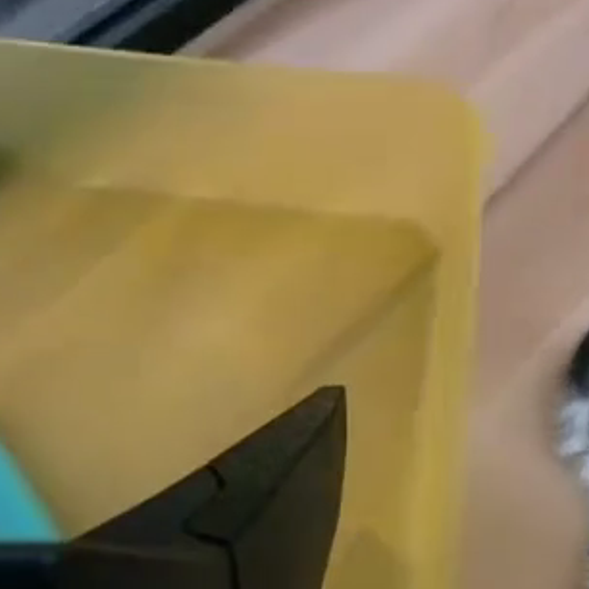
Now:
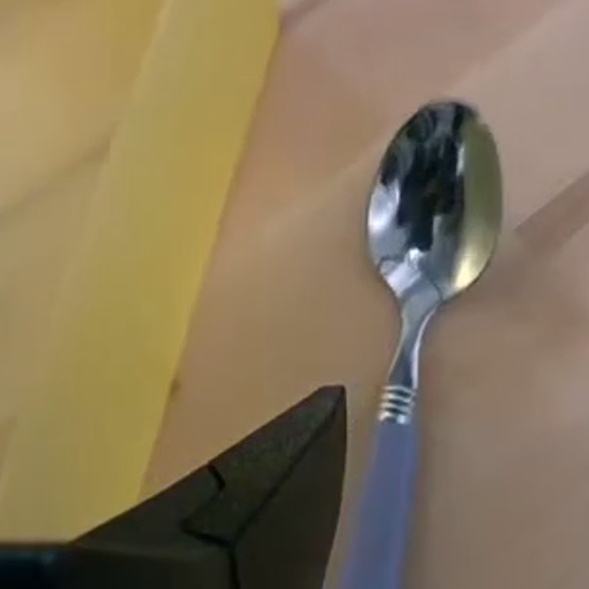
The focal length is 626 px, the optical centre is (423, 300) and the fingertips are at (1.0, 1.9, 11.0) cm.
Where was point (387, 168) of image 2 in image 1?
[574, 373]
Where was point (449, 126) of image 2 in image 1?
out of view
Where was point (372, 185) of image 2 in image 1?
[554, 387]
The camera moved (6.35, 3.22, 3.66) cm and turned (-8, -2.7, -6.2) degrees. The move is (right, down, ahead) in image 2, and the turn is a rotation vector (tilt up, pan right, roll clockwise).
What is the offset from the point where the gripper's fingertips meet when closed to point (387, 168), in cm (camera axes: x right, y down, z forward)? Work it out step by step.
Match in image 1: (574, 373)
Lens distortion: small
Corrected for the turn = (574, 373) rotated by (8, 2.7, 6.2) degrees = (600, 303)
Disparity in x = 600 − 387 = 213 px
Pixels from centre = 600 − 423 = 177 px
Depth = (focal length × move right − pixels from centre × move ahead) ÷ disparity = (626 × 6.35 − 177 × 3.66) ÷ 213 = (3975.1 − 647.82) ÷ 213 = 3327.28 ÷ 213 = 15.6 cm
Right of the camera = (x − centre x) × depth ÷ focal length = (387 − 423) × 15.6 ÷ 626 = -0.9 cm
Down from the camera = (y − centre y) × depth ÷ focal length = (168 − 300) × 15.6 ÷ 626 = -3.3 cm
From the fingertips = (right, down, depth) − fingertips = (-0.9, -3.3, 15.6) − (1.0, 1.9, 11.0) = (-1.9, -5.2, 4.6) cm
If I closed now, would that point be between the fingertips? no
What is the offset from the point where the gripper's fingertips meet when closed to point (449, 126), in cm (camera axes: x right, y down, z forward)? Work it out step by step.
Match in image 1: out of view, so can't triangulate
Depth by eye ≈ 15.1 cm
Right of the camera = (x − centre x) × depth ÷ focal length = (449 − 423) × 15.1 ÷ 626 = 0.6 cm
Down from the camera = (y − centre y) × depth ÷ focal length = (126 − 300) × 15.1 ÷ 626 = -4.2 cm
From the fingertips = (right, down, depth) − fingertips = (0.6, -4.2, 15.1) − (1.0, 1.9, 11.0) = (-0.4, -6.1, 4.1) cm
If I closed now, would that point be between the fingertips? no
